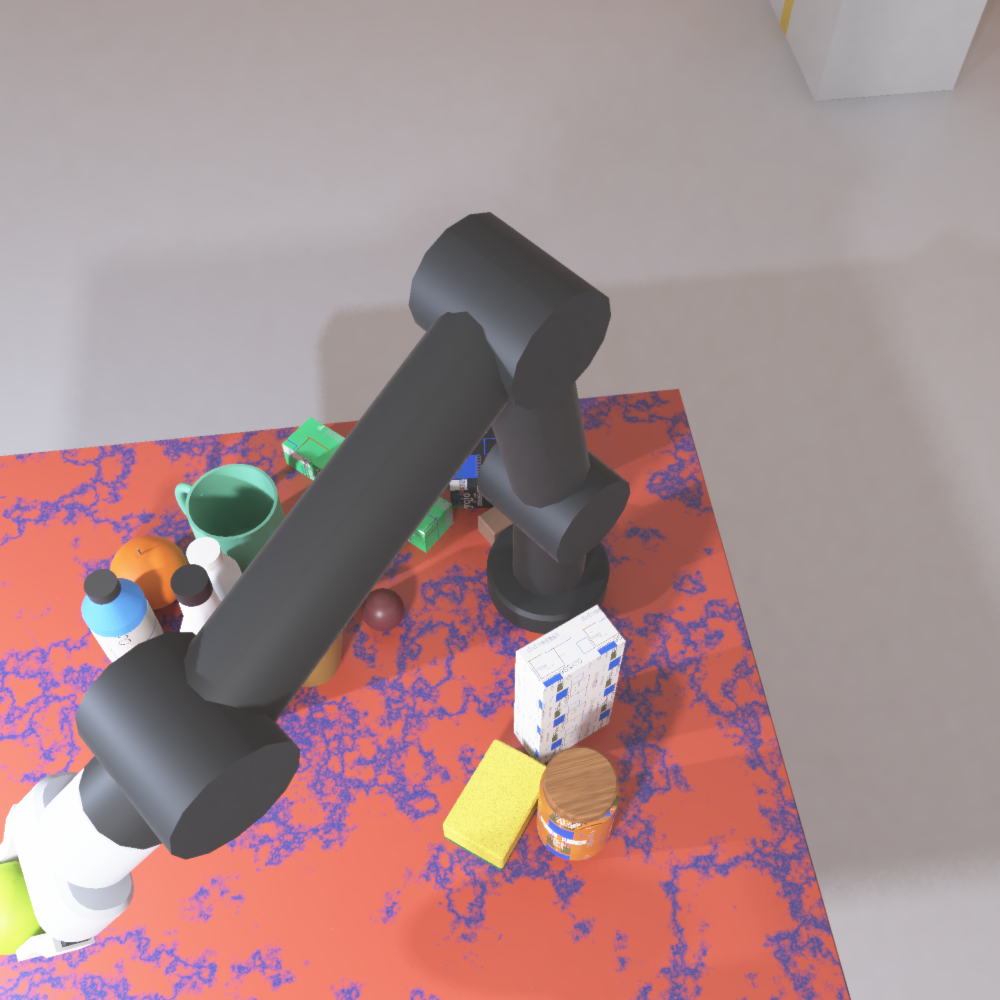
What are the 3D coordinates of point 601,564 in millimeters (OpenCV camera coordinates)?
(102, 65, 1125)

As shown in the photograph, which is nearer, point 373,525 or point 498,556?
point 373,525

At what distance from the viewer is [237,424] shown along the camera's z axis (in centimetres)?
214.5

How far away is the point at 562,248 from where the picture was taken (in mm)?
2416

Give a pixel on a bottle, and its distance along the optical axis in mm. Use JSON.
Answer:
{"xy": [117, 613], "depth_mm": 1019}

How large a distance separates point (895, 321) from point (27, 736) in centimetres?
186.0

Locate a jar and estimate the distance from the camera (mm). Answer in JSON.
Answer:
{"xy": [577, 803], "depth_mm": 908}

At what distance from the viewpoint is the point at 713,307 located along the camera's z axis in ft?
7.604

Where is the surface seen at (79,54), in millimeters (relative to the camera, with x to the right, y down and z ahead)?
(-1056, -1119, 2809)

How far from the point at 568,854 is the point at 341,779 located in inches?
8.70

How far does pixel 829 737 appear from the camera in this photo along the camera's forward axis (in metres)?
1.788

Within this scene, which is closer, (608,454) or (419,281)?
(419,281)

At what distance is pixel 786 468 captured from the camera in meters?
2.086

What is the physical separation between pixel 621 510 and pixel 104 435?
141.0 centimetres

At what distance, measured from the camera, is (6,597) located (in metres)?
1.144

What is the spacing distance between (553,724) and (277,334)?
4.888 ft

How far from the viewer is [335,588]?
0.692 metres

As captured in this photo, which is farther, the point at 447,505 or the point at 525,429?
the point at 447,505

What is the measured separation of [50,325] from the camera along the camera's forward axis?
90.16 inches
